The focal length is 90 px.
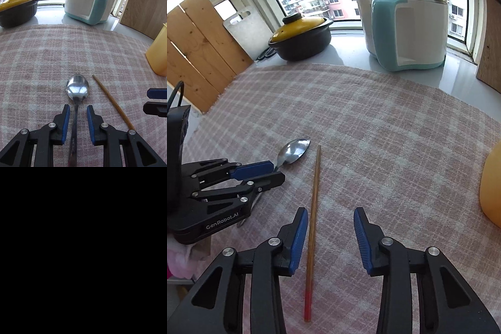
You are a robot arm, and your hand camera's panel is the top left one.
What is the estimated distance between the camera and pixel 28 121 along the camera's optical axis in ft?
0.34

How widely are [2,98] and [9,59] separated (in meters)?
0.08

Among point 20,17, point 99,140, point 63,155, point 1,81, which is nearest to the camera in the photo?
point 99,140

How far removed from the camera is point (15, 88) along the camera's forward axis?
117mm

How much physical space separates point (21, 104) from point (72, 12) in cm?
28.7

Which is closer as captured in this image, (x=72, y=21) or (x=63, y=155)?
(x=63, y=155)

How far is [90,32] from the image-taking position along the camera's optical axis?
0.724 ft

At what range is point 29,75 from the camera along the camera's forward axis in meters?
0.13

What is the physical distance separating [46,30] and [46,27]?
0.83 inches

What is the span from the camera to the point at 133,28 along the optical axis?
0.35 metres

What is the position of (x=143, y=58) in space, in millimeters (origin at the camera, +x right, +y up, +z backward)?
(188, 77, -234)

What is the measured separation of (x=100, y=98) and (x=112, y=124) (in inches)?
1.86

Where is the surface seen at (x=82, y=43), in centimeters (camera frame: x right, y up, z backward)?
(-0.2, 8.8, -19.2)

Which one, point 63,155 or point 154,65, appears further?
point 154,65

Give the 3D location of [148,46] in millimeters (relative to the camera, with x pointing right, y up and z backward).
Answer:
(282, 160, -299)

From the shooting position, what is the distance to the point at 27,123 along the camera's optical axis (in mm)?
101

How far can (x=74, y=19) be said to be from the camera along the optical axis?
0.25 meters

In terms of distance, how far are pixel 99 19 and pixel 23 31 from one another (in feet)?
0.67

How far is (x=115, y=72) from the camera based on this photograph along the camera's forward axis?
175 mm

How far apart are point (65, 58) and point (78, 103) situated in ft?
0.29

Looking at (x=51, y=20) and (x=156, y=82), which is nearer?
(x=156, y=82)

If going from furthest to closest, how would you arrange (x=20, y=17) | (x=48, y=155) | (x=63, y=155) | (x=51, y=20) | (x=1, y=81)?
(x=51, y=20) > (x=20, y=17) > (x=1, y=81) > (x=63, y=155) > (x=48, y=155)

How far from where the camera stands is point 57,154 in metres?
0.09
